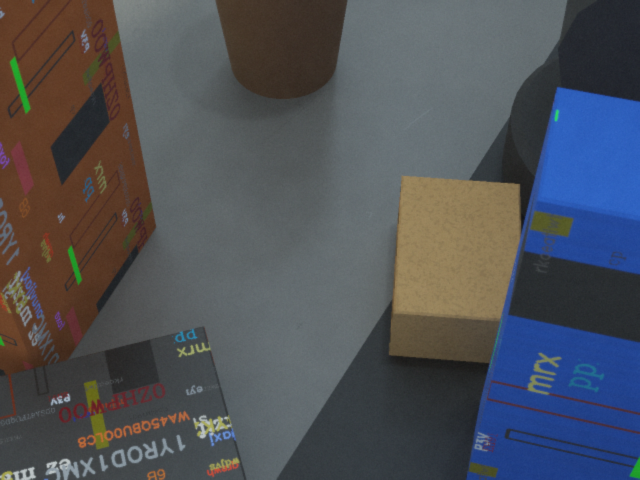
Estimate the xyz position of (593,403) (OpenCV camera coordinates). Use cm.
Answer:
(8.2, 4.9, 33.5)

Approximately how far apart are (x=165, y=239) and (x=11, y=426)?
0.12m

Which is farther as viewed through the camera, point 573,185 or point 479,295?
point 479,295

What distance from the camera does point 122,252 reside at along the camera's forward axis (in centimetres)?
45.4

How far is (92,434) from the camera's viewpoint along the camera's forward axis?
38.8cm

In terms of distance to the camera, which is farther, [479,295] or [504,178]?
[504,178]

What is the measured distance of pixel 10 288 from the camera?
14.82 inches

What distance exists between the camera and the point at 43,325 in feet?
1.34

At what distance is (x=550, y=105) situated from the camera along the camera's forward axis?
1.556 ft

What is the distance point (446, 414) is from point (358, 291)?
6.6 centimetres

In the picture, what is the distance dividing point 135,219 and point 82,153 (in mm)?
67

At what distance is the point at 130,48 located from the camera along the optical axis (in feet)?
1.79

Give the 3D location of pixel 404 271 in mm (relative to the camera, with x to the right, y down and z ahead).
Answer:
(32, 12, 426)

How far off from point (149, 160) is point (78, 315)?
3.77 inches

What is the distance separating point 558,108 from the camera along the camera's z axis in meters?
0.29

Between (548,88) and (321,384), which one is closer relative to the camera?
(321,384)

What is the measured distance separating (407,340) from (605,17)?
0.14 meters

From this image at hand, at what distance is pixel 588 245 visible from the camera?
277 millimetres

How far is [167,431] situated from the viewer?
389 millimetres

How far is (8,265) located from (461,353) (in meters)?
0.17

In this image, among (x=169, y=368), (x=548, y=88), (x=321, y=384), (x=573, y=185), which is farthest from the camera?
(x=548, y=88)

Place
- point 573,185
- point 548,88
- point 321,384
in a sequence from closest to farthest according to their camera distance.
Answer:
point 573,185
point 321,384
point 548,88

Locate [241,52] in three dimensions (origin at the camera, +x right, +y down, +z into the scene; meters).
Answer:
(-0.036, -0.085, 0.506)
